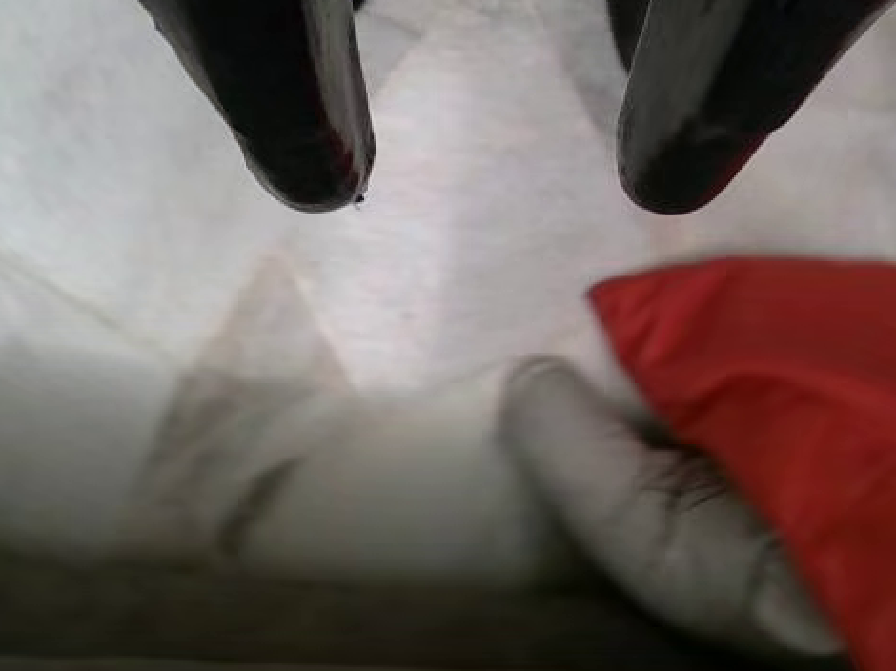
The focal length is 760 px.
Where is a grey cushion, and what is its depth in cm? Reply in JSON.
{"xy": [637, 508], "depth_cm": 56.9}
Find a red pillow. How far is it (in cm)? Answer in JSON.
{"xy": [845, 441], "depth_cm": 47.1}
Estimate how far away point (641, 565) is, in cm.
54.8
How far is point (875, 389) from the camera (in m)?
0.48
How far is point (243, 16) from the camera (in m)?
0.06
